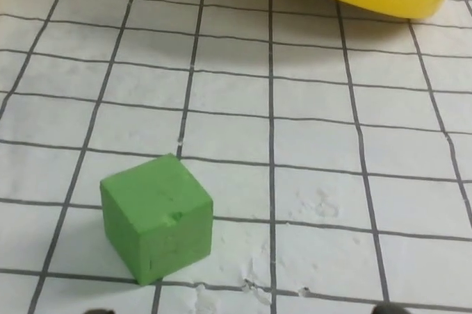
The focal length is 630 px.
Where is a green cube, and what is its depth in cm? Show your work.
Location: (156, 201)
Edges: (135, 166), (182, 268)
Apparent span = sqrt((182 - 135)^2 + (268 - 166)^2) = 112 px
Physical span ≈ 4.7 cm
Distance = focal length * physical span / apparent span = 630 * 4.7 / 112 = 26.4 cm
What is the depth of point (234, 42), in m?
0.401
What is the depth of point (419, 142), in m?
0.340
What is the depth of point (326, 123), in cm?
34.7
